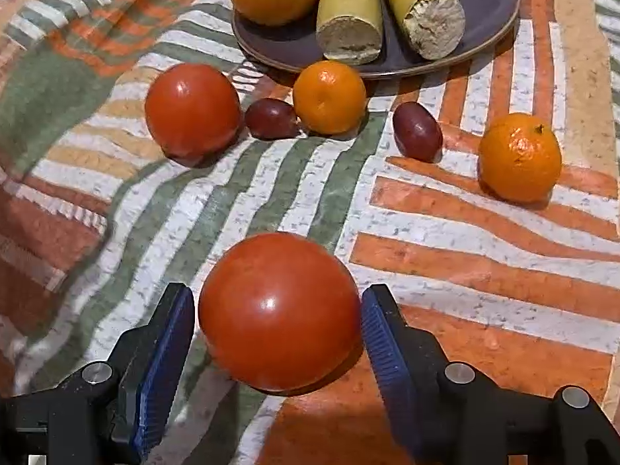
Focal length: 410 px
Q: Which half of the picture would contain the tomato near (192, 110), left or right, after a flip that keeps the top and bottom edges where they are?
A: right
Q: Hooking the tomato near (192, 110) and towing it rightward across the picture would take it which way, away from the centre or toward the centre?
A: toward the centre
